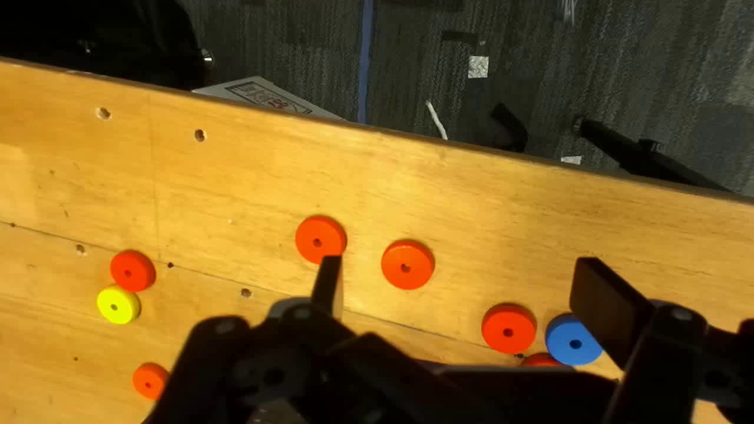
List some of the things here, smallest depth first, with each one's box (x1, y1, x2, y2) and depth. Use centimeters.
- blue disc: [545, 314, 603, 366], 30.1 cm
- orange disc: [381, 240, 435, 290], 30.9 cm
- orange disc: [482, 304, 536, 354], 31.2 cm
- orange disc: [295, 216, 346, 264], 31.7 cm
- orange disc: [110, 250, 156, 292], 37.0 cm
- yellow disc: [97, 285, 140, 324], 38.8 cm
- orange disc: [133, 363, 169, 400], 41.8 cm
- white cardboard box: [193, 76, 345, 120], 112.2 cm

